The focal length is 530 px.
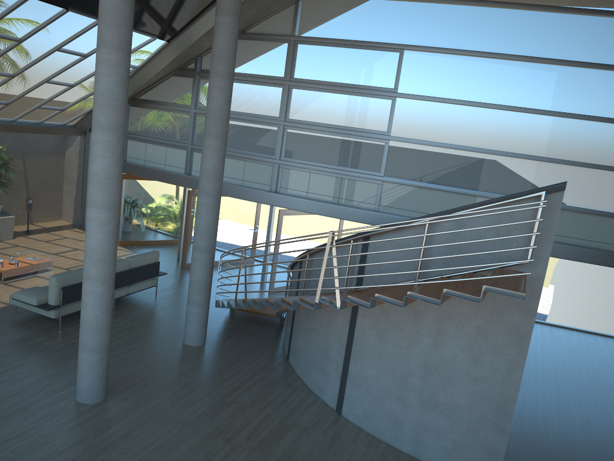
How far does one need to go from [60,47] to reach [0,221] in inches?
212

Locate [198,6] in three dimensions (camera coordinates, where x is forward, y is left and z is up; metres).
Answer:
(10.40, 2.12, 4.37)

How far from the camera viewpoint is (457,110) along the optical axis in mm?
10863

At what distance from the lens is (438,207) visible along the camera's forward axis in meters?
11.2

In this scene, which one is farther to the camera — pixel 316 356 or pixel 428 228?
pixel 316 356

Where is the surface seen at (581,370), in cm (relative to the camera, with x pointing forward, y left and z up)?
(1026, -529, -269)

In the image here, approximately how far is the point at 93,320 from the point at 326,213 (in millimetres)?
6155

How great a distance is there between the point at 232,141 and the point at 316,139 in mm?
2197

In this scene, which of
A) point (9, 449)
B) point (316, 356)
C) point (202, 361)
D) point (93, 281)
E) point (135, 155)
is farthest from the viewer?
point (135, 155)

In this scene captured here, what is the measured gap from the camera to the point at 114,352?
27.3 feet

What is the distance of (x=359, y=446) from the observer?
672 centimetres

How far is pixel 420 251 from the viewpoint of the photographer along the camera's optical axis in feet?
21.0

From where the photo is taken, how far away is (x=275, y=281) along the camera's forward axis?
636 cm

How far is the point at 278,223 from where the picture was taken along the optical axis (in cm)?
1190

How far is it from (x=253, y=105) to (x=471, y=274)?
805 centimetres

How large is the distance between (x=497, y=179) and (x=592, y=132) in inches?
76.2

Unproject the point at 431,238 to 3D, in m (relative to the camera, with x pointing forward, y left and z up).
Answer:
(6.29, -1.47, -0.09)

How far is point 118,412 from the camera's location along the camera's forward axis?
6.72 m

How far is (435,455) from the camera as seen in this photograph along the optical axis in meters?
6.49

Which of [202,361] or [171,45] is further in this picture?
[171,45]

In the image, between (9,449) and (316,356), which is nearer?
(9,449)

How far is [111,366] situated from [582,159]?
9350mm

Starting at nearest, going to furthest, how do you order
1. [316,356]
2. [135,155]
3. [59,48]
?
[316,356]
[59,48]
[135,155]
